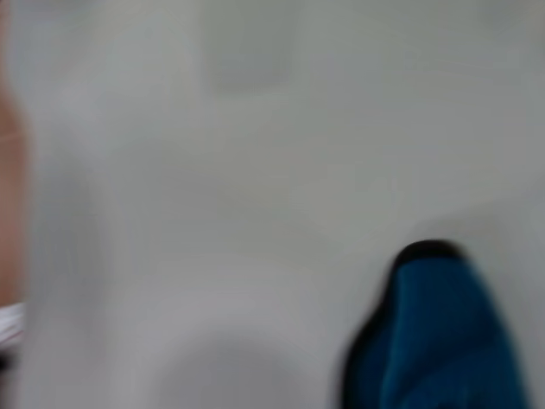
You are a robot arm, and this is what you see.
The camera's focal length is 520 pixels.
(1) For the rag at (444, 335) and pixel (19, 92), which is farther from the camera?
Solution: pixel (19, 92)
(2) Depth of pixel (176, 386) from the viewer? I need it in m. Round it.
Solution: 0.29
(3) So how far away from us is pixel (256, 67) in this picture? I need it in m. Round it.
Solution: 0.31
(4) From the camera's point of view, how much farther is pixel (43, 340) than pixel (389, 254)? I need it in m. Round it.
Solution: 0.05
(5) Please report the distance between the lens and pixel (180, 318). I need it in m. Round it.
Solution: 0.29
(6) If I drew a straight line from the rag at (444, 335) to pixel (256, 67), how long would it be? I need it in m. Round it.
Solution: 0.18
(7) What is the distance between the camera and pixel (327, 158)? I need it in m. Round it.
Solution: 0.28
